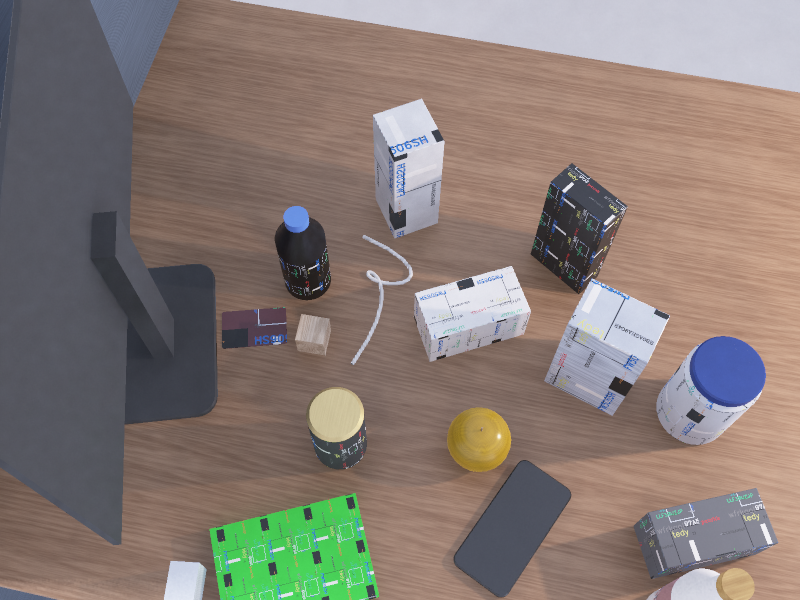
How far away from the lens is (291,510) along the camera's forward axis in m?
1.060

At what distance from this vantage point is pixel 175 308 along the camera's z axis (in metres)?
1.189

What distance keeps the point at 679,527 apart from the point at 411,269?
47.7cm

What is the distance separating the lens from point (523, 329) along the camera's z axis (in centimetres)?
116.8

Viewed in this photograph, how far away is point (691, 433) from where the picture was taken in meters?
1.083

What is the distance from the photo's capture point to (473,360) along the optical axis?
116.9cm

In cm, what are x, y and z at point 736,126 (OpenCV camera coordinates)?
(50.7, -26.1, 133.9)

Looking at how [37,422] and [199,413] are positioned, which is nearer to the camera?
[37,422]

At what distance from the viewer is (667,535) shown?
99.7 centimetres

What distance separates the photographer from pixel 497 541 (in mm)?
1057

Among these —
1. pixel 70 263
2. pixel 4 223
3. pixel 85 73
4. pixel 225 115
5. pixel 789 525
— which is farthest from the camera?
pixel 225 115

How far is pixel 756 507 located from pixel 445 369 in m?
0.405

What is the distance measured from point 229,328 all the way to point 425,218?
0.307 m

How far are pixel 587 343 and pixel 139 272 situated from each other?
51.7 cm

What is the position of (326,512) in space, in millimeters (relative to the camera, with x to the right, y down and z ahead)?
(-88, 253, 1059)

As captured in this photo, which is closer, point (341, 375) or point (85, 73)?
point (85, 73)

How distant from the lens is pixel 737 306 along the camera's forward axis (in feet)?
3.954

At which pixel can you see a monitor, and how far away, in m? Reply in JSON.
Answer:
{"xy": [84, 276], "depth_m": 0.893}
